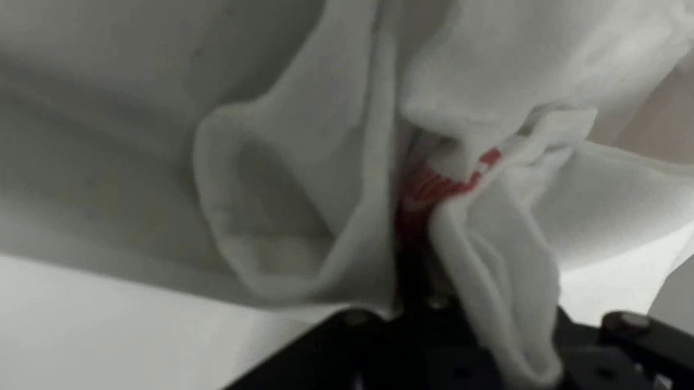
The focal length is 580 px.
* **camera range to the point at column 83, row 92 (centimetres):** 12
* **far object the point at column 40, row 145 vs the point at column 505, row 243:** point at column 505, row 243
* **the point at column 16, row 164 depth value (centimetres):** 12
